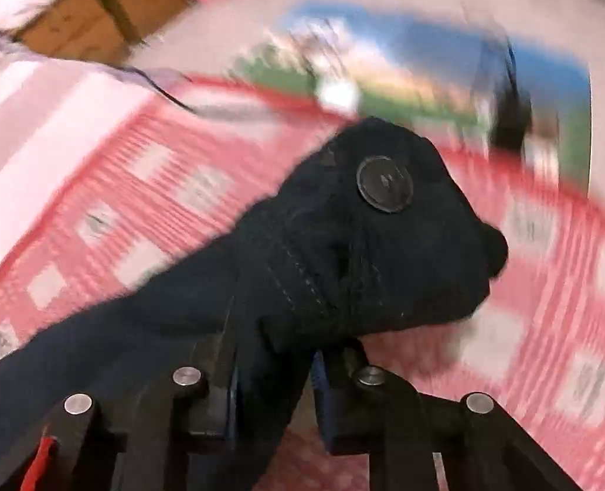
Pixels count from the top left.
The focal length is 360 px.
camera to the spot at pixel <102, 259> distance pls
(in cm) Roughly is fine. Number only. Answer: 26
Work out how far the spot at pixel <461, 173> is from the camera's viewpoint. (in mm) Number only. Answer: 238
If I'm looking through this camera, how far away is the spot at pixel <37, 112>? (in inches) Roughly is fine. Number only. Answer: 17
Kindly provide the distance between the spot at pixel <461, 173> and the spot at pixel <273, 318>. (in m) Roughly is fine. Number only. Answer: 0.20
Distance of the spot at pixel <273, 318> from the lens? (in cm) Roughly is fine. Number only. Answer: 10
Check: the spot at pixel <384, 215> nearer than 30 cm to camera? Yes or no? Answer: yes
